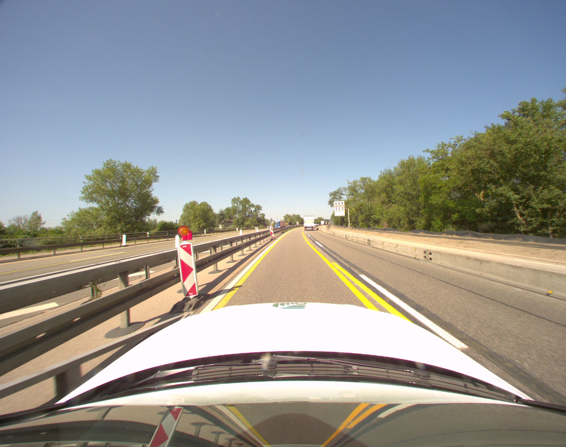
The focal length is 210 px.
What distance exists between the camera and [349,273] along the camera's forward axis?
20.8 feet

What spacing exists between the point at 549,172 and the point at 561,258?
896 cm

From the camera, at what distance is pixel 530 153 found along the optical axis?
43.5 ft

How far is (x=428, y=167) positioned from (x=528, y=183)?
981 cm

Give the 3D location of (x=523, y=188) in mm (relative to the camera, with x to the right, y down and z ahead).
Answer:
(15626, -2171, 13965)

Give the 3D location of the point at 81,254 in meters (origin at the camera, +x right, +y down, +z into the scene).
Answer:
(-15.58, 2.40, 16.08)

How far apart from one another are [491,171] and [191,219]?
55071 mm

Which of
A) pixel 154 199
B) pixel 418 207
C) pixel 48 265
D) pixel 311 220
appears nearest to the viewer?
pixel 48 265

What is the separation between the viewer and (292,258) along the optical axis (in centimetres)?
932

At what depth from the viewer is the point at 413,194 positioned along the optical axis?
27.7m

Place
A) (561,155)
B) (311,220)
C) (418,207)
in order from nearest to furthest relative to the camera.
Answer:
(561,155) → (418,207) → (311,220)

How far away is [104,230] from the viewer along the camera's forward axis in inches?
1065

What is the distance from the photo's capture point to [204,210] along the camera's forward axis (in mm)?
54988

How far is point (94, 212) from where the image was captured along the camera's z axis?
2966 cm

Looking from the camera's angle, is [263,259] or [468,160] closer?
[263,259]

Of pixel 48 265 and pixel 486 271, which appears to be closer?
pixel 486 271

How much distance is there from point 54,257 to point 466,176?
31151 mm

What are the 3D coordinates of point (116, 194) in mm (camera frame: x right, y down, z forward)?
(-24082, -3887, 29931)

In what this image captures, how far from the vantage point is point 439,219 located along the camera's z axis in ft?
75.0

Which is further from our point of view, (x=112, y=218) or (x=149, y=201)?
(x=149, y=201)

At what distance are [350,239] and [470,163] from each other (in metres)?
10.9

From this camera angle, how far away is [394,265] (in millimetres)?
7463

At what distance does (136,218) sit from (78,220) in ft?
20.8
